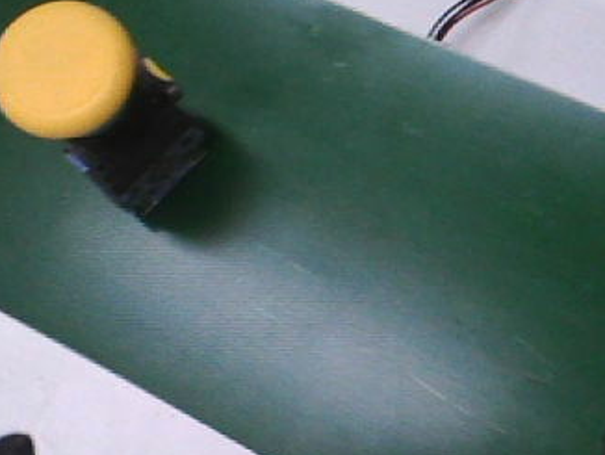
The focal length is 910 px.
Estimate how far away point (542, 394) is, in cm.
27.3
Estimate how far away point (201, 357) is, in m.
0.286
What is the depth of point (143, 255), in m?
0.296
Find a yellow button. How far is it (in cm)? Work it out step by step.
Position in the image: (65, 58)
Edge pixels: (64, 0), (64, 138)
Span in the image = 138 - 0 = 138 px
True span ≈ 3.5 cm
Distance from the camera = focal length × true span / span in the image = 910 × 3.5 / 138 = 23.1 cm
